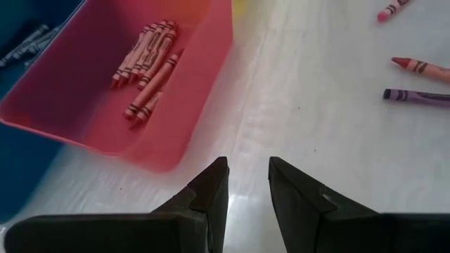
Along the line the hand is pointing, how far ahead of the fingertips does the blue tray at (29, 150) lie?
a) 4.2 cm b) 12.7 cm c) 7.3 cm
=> c) 7.3 cm
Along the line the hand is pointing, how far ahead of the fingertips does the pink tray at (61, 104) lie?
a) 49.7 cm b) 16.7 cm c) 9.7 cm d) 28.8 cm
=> c) 9.7 cm
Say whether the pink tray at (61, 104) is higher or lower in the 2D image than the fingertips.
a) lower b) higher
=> b) higher
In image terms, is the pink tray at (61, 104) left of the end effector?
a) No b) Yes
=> b) Yes
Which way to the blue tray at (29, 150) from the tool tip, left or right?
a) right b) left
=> b) left
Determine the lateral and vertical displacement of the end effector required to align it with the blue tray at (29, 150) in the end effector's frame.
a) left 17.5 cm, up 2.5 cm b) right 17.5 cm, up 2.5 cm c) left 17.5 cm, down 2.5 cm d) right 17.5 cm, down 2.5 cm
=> c) left 17.5 cm, down 2.5 cm
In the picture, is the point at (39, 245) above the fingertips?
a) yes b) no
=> b) no
